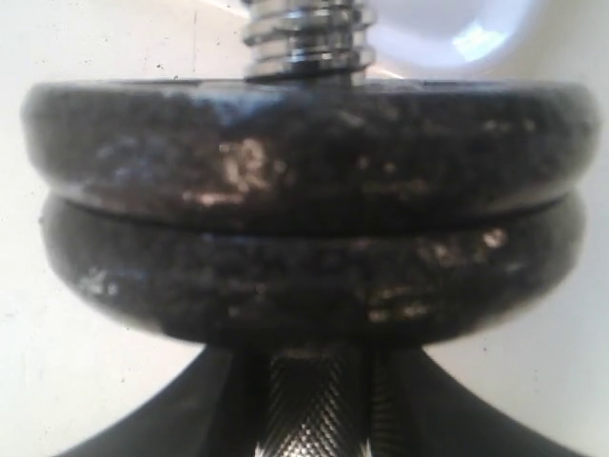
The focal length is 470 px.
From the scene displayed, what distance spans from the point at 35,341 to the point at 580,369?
0.715ft

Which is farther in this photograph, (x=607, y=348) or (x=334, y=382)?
(x=607, y=348)

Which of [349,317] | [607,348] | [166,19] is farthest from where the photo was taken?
[166,19]

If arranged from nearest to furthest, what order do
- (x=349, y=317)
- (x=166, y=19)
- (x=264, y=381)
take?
(x=349, y=317) < (x=264, y=381) < (x=166, y=19)

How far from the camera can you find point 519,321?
162mm

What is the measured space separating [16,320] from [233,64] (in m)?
0.150

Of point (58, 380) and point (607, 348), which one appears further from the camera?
point (58, 380)

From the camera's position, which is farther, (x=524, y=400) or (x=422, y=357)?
(x=524, y=400)

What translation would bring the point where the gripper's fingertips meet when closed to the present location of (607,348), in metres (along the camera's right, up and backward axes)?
(0.098, -0.014, -0.035)

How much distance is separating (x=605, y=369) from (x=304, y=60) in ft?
0.477

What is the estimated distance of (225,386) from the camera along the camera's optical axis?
77 millimetres

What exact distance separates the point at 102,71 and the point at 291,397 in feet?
0.570

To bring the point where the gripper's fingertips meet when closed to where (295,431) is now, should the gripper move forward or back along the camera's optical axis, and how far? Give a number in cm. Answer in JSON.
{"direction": "back", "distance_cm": 3.3}

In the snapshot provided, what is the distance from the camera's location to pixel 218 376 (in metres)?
0.080

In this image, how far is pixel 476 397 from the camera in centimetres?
7.5

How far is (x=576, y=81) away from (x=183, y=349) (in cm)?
17.4

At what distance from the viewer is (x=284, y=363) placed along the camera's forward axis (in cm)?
8.8

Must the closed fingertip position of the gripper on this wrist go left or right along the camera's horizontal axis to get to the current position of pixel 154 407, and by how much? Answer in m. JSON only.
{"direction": "left", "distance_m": 0.024}

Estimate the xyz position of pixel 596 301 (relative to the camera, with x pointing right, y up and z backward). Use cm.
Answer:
(9.7, -3.1, -15.6)

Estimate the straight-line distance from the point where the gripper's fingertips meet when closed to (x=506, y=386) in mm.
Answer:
86

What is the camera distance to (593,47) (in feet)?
0.507

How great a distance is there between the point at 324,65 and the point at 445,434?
0.202ft

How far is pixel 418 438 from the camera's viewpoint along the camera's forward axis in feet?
0.204

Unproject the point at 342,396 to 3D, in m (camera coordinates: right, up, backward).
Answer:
(0.007, -0.035, -0.087)

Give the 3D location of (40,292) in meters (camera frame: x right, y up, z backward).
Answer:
(-0.117, -0.038, -0.211)

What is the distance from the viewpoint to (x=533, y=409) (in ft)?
0.525

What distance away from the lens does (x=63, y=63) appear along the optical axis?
0.690 feet
